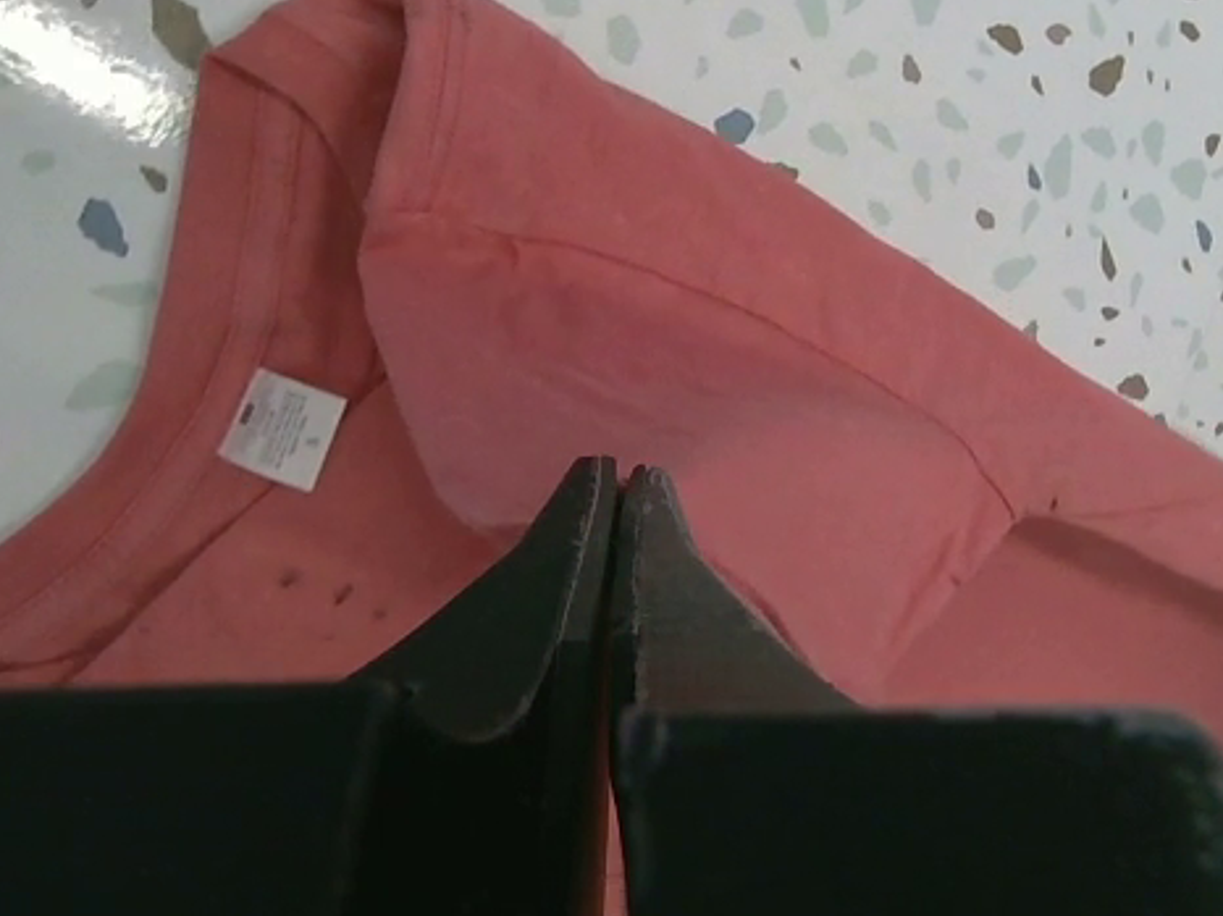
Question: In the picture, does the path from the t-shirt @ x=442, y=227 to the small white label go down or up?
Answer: down

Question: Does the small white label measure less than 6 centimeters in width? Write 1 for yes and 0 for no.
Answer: 1

